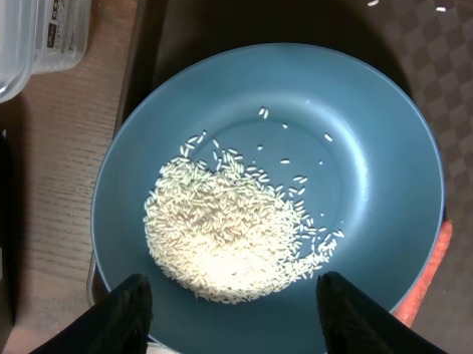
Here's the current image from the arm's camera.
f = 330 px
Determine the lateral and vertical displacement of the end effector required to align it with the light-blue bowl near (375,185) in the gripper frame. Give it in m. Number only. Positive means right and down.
0.095, 0.031
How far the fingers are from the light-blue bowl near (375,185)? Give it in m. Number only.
0.159
